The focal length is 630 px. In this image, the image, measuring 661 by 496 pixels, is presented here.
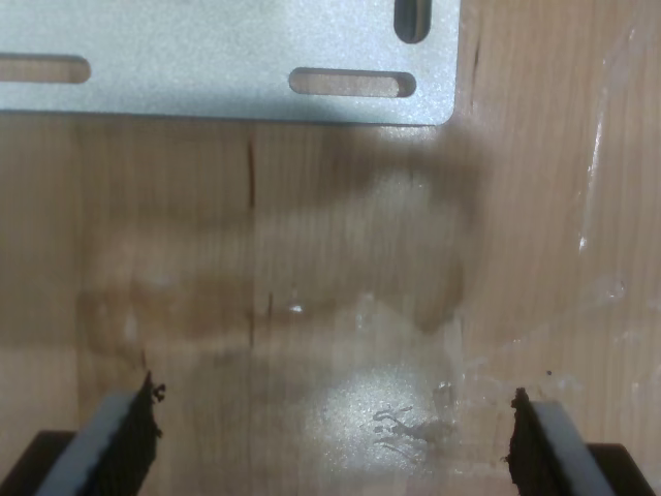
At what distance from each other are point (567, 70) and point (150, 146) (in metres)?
0.113

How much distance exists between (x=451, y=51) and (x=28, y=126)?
107 millimetres

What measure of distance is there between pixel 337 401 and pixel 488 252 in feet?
0.198

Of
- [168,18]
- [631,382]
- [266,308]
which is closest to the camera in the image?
[168,18]

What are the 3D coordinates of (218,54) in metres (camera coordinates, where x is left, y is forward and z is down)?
(0.029, 0.155, -0.047)

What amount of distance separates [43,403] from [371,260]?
0.312 feet

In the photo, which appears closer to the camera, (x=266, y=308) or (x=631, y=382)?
(x=266, y=308)

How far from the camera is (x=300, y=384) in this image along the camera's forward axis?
178 millimetres

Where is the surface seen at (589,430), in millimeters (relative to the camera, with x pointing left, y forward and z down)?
(-77, 195, 57)

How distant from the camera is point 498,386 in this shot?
0.614ft

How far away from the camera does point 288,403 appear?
17.8cm

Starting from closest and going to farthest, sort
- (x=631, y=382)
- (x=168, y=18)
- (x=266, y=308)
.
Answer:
(x=168, y=18) → (x=266, y=308) → (x=631, y=382)

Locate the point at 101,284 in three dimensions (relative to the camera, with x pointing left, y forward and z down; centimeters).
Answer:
(6.1, 16.4, 1.0)

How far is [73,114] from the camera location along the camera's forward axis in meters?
0.155

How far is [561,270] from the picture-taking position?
183mm

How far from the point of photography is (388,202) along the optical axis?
0.564ft

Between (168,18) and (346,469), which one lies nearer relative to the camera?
(168,18)

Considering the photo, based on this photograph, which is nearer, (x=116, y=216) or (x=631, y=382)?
(x=116, y=216)

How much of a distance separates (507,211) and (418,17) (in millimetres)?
58

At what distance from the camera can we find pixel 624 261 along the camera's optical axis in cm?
18.6

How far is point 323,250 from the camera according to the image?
17.2 cm

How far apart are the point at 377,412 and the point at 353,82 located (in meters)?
0.093

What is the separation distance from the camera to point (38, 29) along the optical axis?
0.148 m
